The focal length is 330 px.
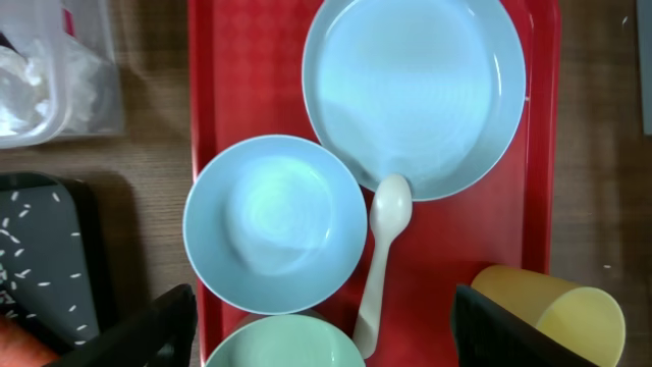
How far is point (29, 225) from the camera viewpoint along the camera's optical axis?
0.764 feet

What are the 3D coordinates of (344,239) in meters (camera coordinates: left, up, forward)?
(-0.014, -0.041, 0.248)

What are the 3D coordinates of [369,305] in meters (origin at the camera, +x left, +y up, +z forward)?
(-0.035, -0.097, 0.266)

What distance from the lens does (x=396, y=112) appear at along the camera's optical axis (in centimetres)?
27.2

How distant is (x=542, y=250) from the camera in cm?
29.3

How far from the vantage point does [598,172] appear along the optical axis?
0.317 metres

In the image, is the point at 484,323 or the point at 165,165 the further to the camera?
the point at 165,165

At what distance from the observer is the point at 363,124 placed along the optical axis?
0.268m

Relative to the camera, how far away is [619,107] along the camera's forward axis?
0.317 m

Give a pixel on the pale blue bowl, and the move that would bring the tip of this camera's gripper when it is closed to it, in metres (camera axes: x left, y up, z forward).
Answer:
[274,224], offset (0.040, 0.002, 0.166)

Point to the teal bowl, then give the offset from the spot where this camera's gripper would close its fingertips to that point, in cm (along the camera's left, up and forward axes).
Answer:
(286, 350), offset (3.1, -10.0, 17.2)

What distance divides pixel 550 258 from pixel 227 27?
0.352 m

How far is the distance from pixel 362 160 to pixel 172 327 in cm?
20.7

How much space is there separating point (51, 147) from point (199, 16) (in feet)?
0.462

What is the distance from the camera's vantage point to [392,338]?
288 millimetres

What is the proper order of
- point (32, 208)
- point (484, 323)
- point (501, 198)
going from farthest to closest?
1. point (501, 198)
2. point (32, 208)
3. point (484, 323)

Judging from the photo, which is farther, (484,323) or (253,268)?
(253,268)

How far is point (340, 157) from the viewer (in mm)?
263

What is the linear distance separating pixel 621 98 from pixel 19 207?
0.520 m
